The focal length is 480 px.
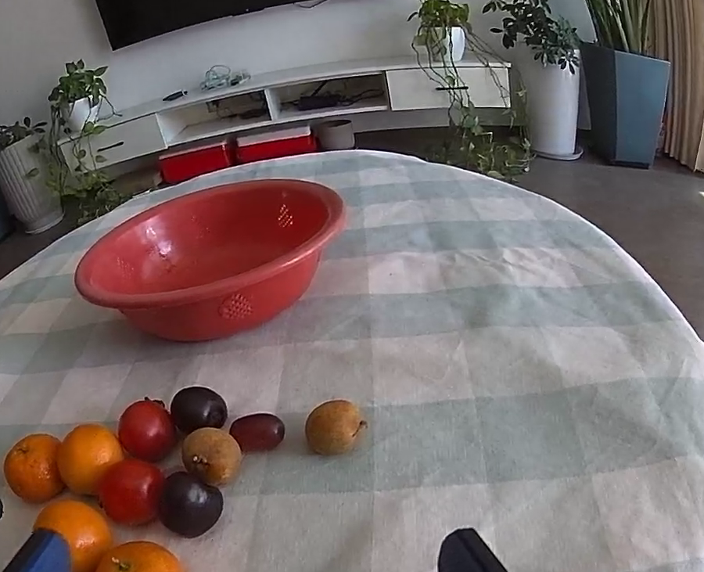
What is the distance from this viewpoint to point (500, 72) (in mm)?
1829

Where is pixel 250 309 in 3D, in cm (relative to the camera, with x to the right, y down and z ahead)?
(-5.9, 1.3, 27.8)

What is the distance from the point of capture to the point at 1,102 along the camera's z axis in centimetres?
193.2

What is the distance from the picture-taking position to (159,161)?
212.0cm

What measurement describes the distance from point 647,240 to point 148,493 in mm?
1666

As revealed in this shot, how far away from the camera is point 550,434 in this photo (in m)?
0.215

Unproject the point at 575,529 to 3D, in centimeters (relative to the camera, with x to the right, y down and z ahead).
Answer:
(10.1, 9.5, 17.0)

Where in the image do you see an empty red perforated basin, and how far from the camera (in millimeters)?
[202,318], 269 millimeters

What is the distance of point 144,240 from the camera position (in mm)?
372

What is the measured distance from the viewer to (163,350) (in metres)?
0.304

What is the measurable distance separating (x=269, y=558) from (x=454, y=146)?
200.3cm

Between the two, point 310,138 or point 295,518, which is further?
point 310,138

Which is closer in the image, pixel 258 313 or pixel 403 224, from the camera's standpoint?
pixel 258 313

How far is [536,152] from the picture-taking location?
2024 millimetres

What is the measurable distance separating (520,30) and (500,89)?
0.312 m

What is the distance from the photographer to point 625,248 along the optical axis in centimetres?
136.1

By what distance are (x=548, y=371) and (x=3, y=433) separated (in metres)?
0.347

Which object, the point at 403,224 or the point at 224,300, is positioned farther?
the point at 403,224
